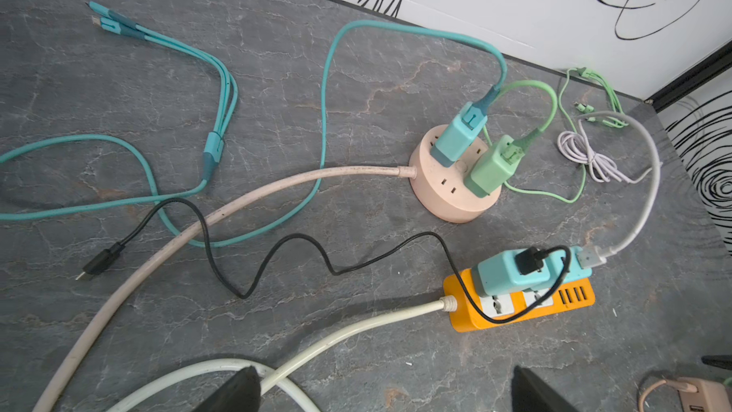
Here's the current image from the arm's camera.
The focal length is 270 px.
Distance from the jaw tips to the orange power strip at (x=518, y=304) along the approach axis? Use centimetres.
around 12.8 centimetres
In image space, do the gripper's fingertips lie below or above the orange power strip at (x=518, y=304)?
below
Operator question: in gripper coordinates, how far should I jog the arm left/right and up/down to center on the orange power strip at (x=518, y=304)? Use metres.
0.124 metres right, 0.085 metres down
